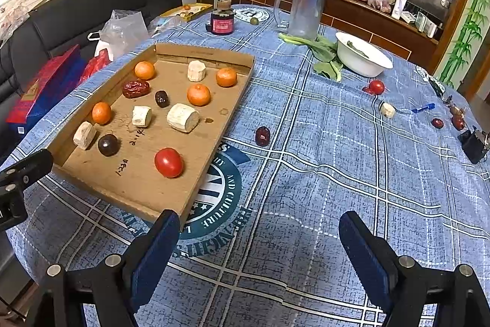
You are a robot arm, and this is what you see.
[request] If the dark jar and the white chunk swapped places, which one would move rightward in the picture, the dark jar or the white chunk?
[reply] the dark jar
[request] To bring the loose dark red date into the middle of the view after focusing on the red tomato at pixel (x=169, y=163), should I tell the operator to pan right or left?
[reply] right
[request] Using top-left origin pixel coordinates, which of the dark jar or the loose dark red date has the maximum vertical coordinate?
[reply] the loose dark red date
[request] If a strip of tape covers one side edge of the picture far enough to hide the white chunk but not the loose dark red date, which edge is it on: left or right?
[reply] right
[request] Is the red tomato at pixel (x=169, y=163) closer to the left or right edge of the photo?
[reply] left
